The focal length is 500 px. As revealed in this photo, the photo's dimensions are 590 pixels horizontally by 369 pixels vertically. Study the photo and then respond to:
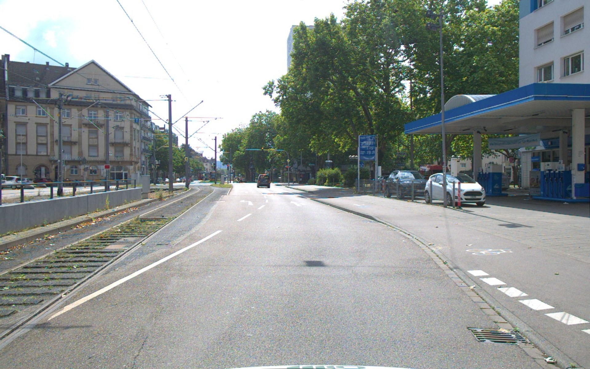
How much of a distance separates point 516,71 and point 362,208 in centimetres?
3329

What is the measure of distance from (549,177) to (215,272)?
22.9 m

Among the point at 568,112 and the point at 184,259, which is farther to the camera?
the point at 568,112

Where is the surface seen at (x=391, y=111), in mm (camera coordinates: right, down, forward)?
(9569, -6942, 51769)

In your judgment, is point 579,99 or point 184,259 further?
point 579,99

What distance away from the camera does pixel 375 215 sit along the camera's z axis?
18904 mm

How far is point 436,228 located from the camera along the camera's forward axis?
14.6 metres

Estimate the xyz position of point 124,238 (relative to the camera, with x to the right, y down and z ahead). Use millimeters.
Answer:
(-4267, 1323, 12073)

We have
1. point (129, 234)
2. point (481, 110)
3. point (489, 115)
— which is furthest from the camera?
point (489, 115)

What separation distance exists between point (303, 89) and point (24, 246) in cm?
4542

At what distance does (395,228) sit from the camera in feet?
49.5

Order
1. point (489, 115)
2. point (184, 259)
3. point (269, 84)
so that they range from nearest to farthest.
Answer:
point (184, 259) → point (489, 115) → point (269, 84)

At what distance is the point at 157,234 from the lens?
42.7ft

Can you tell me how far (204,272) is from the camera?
7942mm

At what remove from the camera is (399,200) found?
89.0ft

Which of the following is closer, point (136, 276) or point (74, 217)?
point (136, 276)

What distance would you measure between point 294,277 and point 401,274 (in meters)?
1.79

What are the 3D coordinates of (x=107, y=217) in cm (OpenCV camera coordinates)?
(-684, 122, 1761)

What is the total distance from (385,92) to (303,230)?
42980 millimetres

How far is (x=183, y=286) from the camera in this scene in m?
7.00

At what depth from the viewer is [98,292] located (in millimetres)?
6601

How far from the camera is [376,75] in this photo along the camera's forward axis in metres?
54.6

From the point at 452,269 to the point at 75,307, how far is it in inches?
236
